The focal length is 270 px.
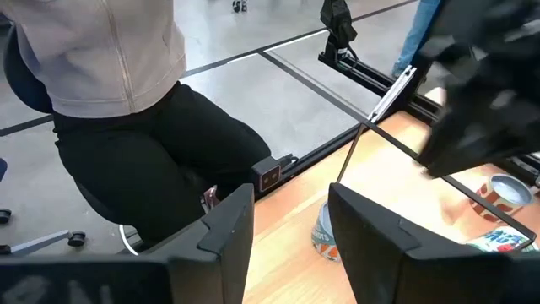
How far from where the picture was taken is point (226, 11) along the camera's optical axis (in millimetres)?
3320

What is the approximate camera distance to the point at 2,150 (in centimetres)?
155.7

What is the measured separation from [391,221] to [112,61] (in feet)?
2.39

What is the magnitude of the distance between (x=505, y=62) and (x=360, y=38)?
10.431 ft

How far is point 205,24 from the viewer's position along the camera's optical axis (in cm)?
302.3

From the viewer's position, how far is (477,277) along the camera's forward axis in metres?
0.04

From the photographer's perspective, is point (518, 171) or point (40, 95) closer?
point (518, 171)

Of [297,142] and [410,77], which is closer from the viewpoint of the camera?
[410,77]

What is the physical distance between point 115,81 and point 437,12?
727 millimetres

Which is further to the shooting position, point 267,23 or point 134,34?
point 267,23

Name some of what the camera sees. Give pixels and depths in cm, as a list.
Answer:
- seated person (126, 100): 68.3 cm

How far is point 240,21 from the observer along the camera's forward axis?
10.309 feet

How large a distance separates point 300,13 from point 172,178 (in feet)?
11.06

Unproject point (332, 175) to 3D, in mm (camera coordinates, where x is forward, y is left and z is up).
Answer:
(525, -124, -48)

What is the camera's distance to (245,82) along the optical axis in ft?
7.37

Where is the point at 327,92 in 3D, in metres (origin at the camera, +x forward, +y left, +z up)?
(2.212, -0.481, 0.474)

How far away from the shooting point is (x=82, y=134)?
672mm

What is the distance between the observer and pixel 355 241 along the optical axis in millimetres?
83
